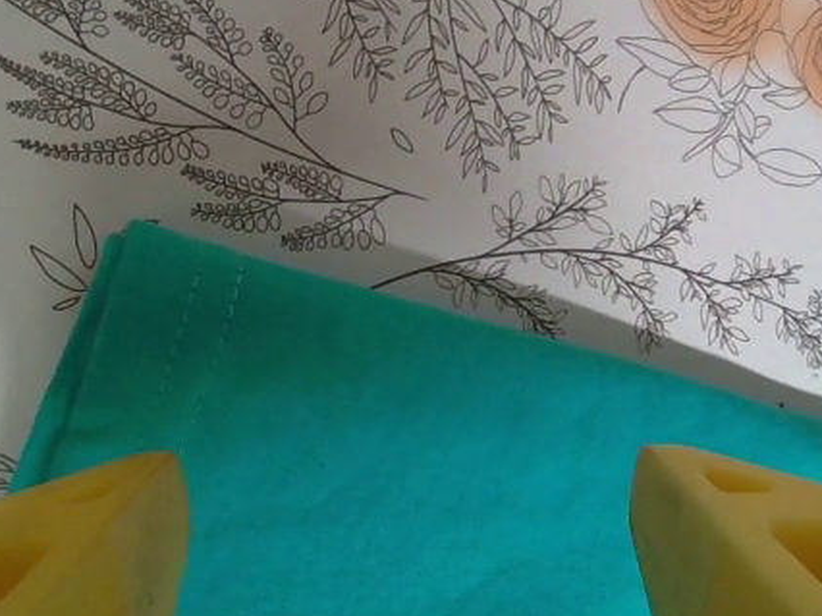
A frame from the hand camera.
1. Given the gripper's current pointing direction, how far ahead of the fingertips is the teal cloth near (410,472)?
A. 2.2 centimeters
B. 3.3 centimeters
B. 3.3 centimeters
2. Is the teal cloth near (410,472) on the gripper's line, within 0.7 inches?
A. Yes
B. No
B. No
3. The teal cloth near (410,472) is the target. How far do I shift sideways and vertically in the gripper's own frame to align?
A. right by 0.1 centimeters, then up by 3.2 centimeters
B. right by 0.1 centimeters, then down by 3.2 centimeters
B. right by 0.1 centimeters, then down by 3.2 centimeters
